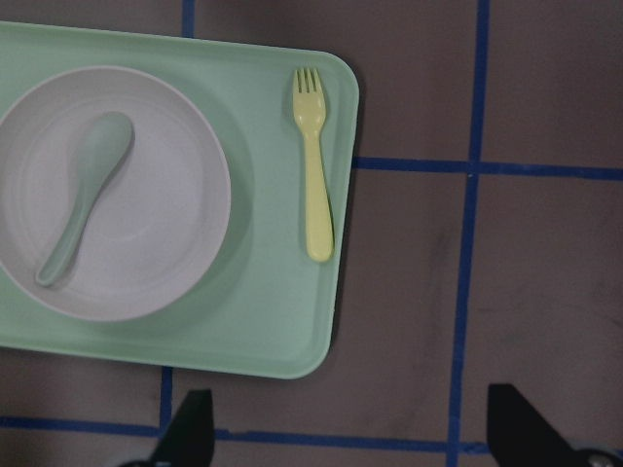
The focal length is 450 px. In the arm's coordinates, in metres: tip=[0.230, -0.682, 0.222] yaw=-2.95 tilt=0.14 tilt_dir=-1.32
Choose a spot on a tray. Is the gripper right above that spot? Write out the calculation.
Tray: pixel (256, 318)
Going straight down, the gripper lands at: (333, 315)
Offset right in the image: about -0.065 m
Offset up in the image: about -0.004 m
Image right, in the arm's axes = (cos(yaw), sin(yaw)) = (cos(-2.95), sin(-2.95)) = (-0.982, -0.190)
Image up, in the arm's axes = (-sin(yaw), cos(yaw)) = (0.190, -0.982)
Move = offset right * image right + offset up * image up = -0.065 * (-0.982, -0.190) + (-0.004) * (0.190, -0.982) = (0.063, 0.016) m
Goal = tip + move = (0.230, -0.682) + (0.063, 0.016) = (0.293, -0.666) m
Length of the move = sqrt(0.063^2 + 0.016^2) = 0.065 m
Lined up (within 0.02 m)? 0.065 >= 0.02, so no
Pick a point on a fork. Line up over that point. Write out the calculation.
Fork: pixel (308, 96)
Going straight down, the gripper lands at: (333, 315)
Offset right in the image: about -0.018 m
Offset up in the image: about 0.178 m
Image right, in the arm's axes = (cos(yaw), sin(yaw)) = (cos(-2.95), sin(-2.95)) = (-0.982, -0.190)
Image up, in the arm's axes = (-sin(yaw), cos(yaw)) = (0.190, -0.982)
Move = offset right * image right + offset up * image up = -0.018 * (-0.982, -0.190) + 0.178 * (0.190, -0.982) = (0.051, -0.171) m
Goal = tip + move = (0.230, -0.682) + (0.051, -0.171) = (0.281, -0.853) m
Length of the move = sqrt(0.051^2 + (-0.171)^2) = 0.178 m
Lined up to begin with (within 0.02 m)? 0.178 >= 0.02, so no
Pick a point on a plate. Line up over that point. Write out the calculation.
Plate: pixel (157, 226)
Going straight down, the gripper lands at: (333, 315)
Offset right in the image: about -0.145 m
Offset up in the image: about 0.075 m
Image right, in the arm's axes = (cos(yaw), sin(yaw)) = (cos(-2.95), sin(-2.95)) = (-0.982, -0.190)
Image up, in the arm's axes = (-sin(yaw), cos(yaw)) = (0.190, -0.982)
Move = offset right * image right + offset up * image up = -0.145 * (-0.982, -0.190) + 0.075 * (0.190, -0.982) = (0.157, -0.046) m
Goal = tip + move = (0.230, -0.682) + (0.157, -0.046) = (0.387, -0.728) m
Length of the move = sqrt(0.157^2 + (-0.046)^2) = 0.164 m
Lined up to begin with (within 0.02 m)? 0.164 >= 0.02, so no
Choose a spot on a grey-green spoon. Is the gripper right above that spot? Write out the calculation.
Grey-green spoon: pixel (104, 143)
Going straight down, the gripper lands at: (333, 315)
Offset right in the image: about -0.178 m
Offset up in the image: about 0.141 m
Image right, in the arm's axes = (cos(yaw), sin(yaw)) = (cos(-2.95), sin(-2.95)) = (-0.982, -0.190)
Image up, in the arm's axes = (-sin(yaw), cos(yaw)) = (0.190, -0.982)
Move = offset right * image right + offset up * image up = -0.178 * (-0.982, -0.190) + 0.141 * (0.190, -0.982) = (0.202, -0.105) m
Goal = tip + move = (0.230, -0.682) + (0.202, -0.105) = (0.432, -0.787) m
Length of the move = sqrt(0.202^2 + (-0.105)^2) = 0.228 m
Lined up (within 0.02 m)? 0.228 >= 0.02, so no
